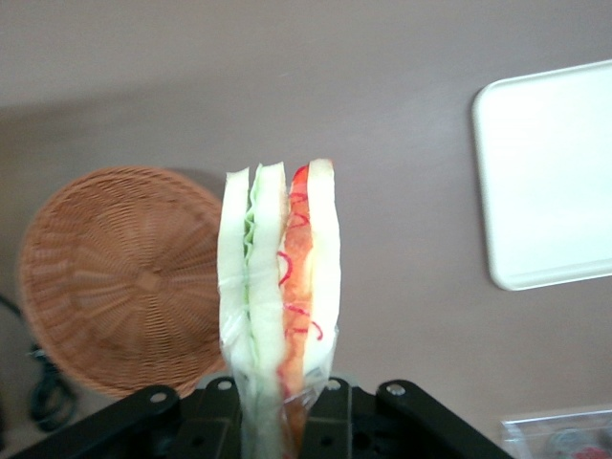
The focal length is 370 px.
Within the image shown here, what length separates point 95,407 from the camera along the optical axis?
52.6cm

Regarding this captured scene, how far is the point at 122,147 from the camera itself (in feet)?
1.554

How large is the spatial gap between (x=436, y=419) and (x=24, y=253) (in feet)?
1.662

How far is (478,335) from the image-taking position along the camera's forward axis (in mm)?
499

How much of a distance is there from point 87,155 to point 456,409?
60.3 centimetres

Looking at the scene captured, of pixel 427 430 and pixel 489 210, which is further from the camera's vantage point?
pixel 489 210

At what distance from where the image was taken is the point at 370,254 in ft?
1.598

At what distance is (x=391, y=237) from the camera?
1.585 feet

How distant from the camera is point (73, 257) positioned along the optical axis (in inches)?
18.91

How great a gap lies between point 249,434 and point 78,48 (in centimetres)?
52.6

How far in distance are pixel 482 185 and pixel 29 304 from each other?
58.2cm

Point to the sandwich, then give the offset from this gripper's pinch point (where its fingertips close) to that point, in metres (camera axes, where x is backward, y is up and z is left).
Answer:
[279,288], offset (0.042, 0.035, -0.003)

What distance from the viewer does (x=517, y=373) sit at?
50.4 cm

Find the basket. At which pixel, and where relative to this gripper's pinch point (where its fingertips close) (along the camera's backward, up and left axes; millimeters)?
(123,276), offset (-318, -3, 229)

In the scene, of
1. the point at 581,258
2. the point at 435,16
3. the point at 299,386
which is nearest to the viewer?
the point at 299,386

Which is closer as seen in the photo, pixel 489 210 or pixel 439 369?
pixel 489 210

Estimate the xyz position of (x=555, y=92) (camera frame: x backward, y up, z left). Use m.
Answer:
(-0.453, 0.175, -0.303)

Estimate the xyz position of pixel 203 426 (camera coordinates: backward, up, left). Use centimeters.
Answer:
(-9.0, -4.7, 2.6)

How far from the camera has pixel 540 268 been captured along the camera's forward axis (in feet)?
1.577
